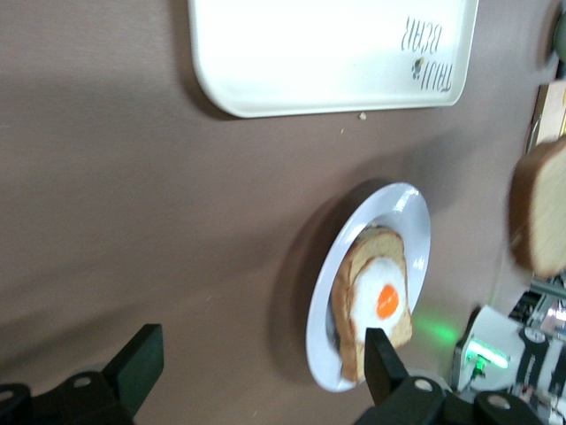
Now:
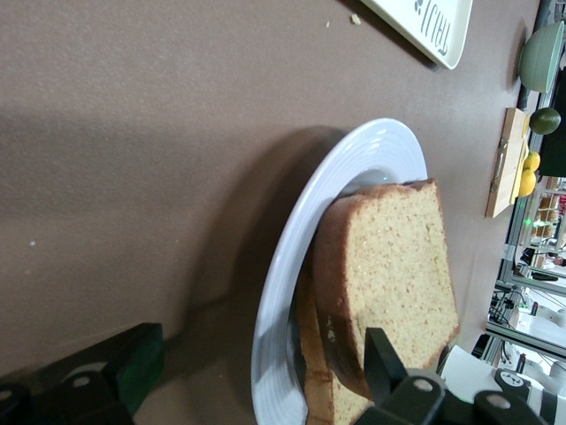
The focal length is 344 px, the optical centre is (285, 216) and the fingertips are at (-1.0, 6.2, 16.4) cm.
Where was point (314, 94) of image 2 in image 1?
[339, 176]
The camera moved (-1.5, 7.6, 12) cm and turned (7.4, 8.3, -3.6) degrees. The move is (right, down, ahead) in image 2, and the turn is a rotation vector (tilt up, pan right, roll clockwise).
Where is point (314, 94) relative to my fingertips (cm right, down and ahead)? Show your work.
Match in image 1: (339, 176)
Lens distortion: small
Corrected for the turn = (339, 176) rotated by (-7.4, -8.3, 3.6) degrees = (289, 223)
Parallax in y = 223 - 94 = 129 px
Pixels from centre = 223 - 216 = 7 px
Depth = (focal length * move down - pixels from centre * move ahead) / parallax = (344 * 7.6 - 7 * 12) / 129 = (2614.4 - 84) / 129 = 2530.4 / 129 = 19.6 cm
Right of the camera = (x - centre x) * depth / focal length = (314 - 285) * 19.6 / 344 = 1.7 cm
Down from the camera = (y - centre y) * depth / focal length = (94 - 216) * 19.6 / 344 = -7.0 cm
From the fingertips = (right, down, depth) - fingertips = (1.7, -7.0, 19.6) - (-1.0, 6.2, 16.4) = (2.7, -13.2, 3.2) cm
Between the fingers? no
